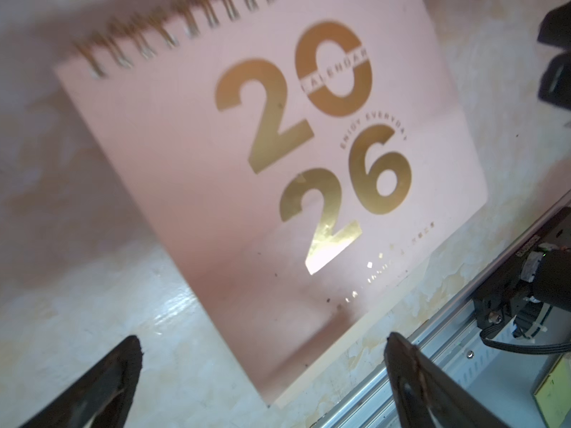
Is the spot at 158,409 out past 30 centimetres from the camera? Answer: No.
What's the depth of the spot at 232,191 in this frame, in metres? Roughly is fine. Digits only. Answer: 0.09
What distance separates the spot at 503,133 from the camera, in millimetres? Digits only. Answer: 274
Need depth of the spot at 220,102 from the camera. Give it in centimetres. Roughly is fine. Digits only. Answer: 8
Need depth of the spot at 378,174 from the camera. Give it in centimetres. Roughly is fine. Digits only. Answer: 11
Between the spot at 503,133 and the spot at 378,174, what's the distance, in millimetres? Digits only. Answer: 251
